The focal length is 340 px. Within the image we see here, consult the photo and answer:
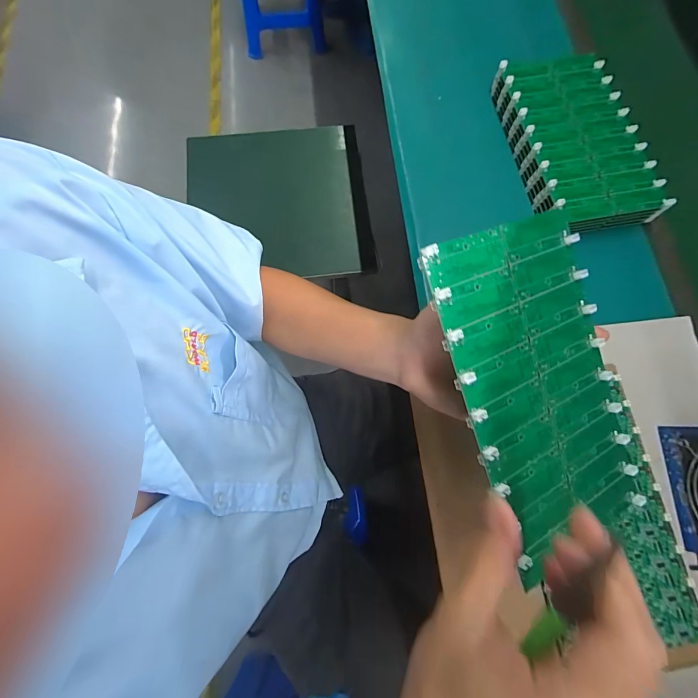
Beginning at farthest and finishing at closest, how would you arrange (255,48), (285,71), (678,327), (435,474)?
(285,71), (255,48), (678,327), (435,474)

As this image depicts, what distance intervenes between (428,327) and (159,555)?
26.8 centimetres

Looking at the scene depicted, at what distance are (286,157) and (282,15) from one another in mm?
1083

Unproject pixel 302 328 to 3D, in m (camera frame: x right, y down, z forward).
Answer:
(-0.050, -0.022, 0.369)

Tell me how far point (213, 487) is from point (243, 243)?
0.250 metres

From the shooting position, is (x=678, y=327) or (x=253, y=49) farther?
(x=253, y=49)

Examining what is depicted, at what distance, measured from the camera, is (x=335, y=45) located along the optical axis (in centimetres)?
147.1

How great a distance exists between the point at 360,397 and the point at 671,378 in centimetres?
38.6

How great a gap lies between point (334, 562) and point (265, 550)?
20.8 cm

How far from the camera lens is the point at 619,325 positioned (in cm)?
39.6

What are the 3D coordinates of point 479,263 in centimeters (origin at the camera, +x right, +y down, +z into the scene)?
(8.9, -5.8, 23.4)

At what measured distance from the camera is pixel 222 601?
1.034ft

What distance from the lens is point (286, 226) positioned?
2.516ft

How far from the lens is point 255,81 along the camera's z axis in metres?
1.768

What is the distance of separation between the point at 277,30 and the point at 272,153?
3.388 feet

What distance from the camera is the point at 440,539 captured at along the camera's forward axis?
0.328 m

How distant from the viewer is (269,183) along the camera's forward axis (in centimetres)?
79.5

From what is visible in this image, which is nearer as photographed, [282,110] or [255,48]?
[255,48]

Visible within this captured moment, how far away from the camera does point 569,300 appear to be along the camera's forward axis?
10.40 inches

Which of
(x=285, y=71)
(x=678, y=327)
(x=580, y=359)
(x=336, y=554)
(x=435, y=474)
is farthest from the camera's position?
(x=285, y=71)

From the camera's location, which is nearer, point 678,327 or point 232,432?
point 232,432

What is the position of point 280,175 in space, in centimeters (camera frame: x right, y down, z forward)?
(-15.8, -40.2, 79.5)

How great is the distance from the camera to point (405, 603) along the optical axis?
1.800ft
